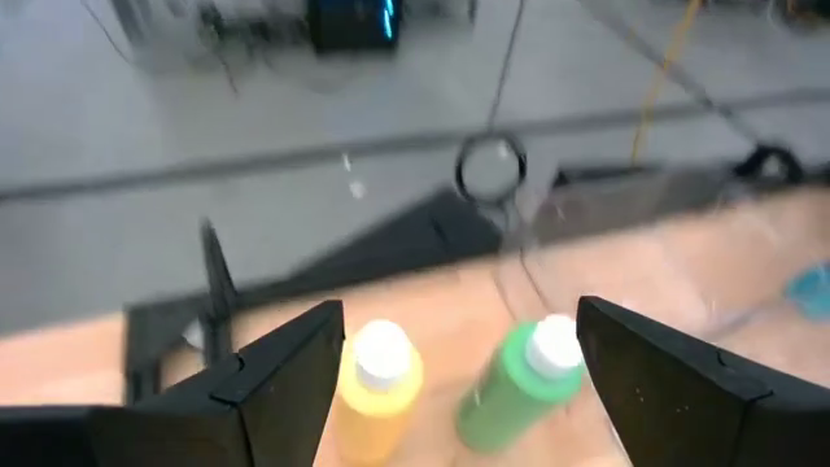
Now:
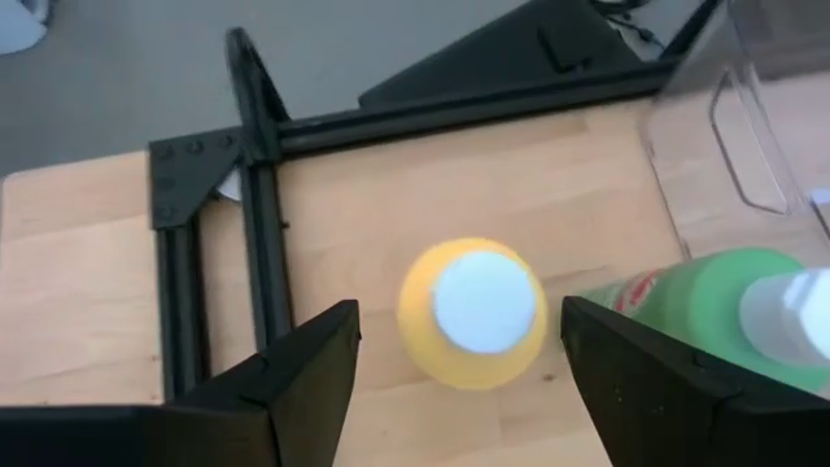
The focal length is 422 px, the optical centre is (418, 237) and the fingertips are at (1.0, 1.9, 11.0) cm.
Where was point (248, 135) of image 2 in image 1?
[211, 294]
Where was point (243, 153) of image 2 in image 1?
[205, 308]
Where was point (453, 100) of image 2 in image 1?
[363, 262]
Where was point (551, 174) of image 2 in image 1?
[438, 312]
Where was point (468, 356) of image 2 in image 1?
[378, 381]
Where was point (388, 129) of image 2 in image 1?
[318, 284]
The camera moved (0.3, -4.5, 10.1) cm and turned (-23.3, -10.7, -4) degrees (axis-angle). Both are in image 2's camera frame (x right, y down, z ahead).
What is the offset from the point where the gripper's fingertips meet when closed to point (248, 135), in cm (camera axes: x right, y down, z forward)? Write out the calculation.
Match in image 1: (211, 294)
Lens distortion: small
Without the rotation = (211, 294) rotated by (23.3, 10.7, 4) degrees = (300, 109)
Disparity in x = 300 - 248 = 52 px
Pixels from centre = 300 - 418 = -118 px
Depth = (focal length × move right - pixels from centre × move ahead) / disparity = (422 × 0.3 - (-118) × 10.1) / 52 = (126.6 - (-1191.8)) / 52 = 1318.4 / 52 = 25.4 cm
Right of the camera = (x - centre x) × depth / focal length = (248 - 418) × 25.4 / 422 = -10.2 cm
Down from the camera = (y - centre y) × depth / focal length = (135 - 237) × 25.4 / 422 = -6.1 cm
Offset = (right, down, depth) - fingertips = (-10.2, -6.1, 25.4) - (1.0, 1.9, 11.0) = (-11.2, -8.0, 14.4) cm
Between the fingers? no
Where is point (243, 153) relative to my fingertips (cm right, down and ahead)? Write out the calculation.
Match in image 1: (205, 308)
Lens distortion: small
Without the rotation = (205, 308) rotated by (23.3, 10.7, 4) degrees = (296, 123)
Disparity in x = 296 - 243 = 53 px
Pixels from centre = 296 - 418 = -122 px
Depth = (focal length × move right - pixels from centre × move ahead) / disparity = (422 × 0.3 - (-122) × 10.1) / 53 = (126.6 - (-1232.2)) / 53 = 1358.8 / 53 = 25.6 cm
Right of the camera = (x - centre x) × depth / focal length = (243 - 418) × 25.6 / 422 = -10.6 cm
Down from the camera = (y - centre y) × depth / focal length = (153 - 237) × 25.6 / 422 = -5.1 cm
Offset = (right, down, depth) - fingertips = (-10.6, -5.1, 25.6) - (1.0, 1.9, 11.0) = (-11.6, -7.0, 14.6) cm
Between the fingers? no
